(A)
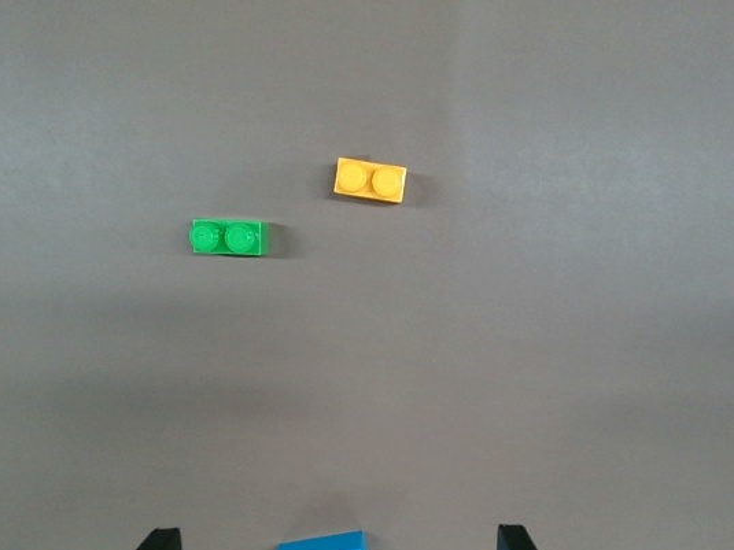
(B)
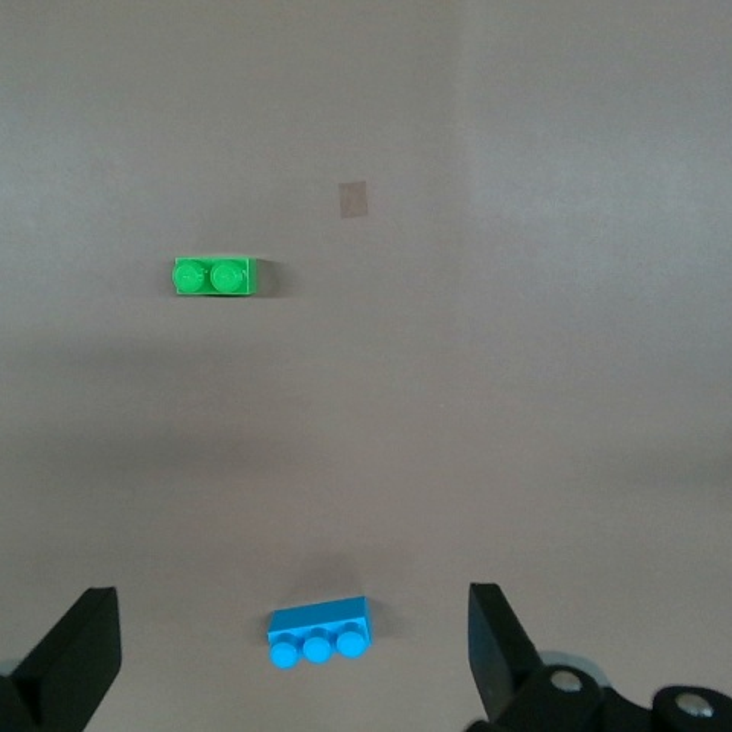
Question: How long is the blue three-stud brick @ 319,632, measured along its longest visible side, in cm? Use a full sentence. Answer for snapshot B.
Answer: The maximum extent of the blue three-stud brick @ 319,632 is roughly 10.0 cm.

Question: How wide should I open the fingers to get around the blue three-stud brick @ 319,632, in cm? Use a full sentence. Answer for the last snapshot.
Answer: The real width of the blue three-stud brick @ 319,632 is roughly 5.3 cm.

